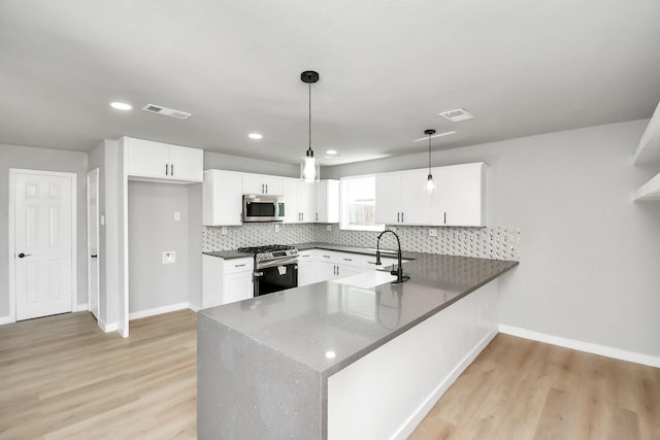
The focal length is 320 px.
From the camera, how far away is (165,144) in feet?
13.1

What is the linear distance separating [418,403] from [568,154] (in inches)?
121

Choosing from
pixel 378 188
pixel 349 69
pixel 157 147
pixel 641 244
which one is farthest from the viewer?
pixel 378 188

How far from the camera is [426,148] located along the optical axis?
4.39m

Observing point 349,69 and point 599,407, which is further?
point 599,407

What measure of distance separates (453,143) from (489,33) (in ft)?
8.26

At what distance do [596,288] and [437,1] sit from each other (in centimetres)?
347

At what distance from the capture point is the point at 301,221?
554 centimetres

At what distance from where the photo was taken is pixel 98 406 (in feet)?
7.97

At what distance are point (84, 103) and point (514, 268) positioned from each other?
471cm

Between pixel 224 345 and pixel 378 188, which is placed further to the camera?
pixel 378 188

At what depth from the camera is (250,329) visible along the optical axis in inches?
61.7

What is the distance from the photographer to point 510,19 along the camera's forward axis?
151 centimetres

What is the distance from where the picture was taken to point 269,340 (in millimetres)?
1440

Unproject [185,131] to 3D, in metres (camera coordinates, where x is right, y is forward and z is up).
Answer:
(-1.60, 3.49, 0.98)

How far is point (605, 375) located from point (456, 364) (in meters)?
1.42

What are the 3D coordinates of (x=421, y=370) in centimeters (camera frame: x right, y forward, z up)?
(66, 226, -108)

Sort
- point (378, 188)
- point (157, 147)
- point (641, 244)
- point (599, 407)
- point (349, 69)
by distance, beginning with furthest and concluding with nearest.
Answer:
point (378, 188)
point (157, 147)
point (641, 244)
point (599, 407)
point (349, 69)

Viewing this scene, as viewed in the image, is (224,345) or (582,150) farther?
(582,150)

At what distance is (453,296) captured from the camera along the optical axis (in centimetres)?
216

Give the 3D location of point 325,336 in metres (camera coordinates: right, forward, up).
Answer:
(-0.02, 1.48, -0.55)

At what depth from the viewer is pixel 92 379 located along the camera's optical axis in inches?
111

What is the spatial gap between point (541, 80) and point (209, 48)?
2192mm
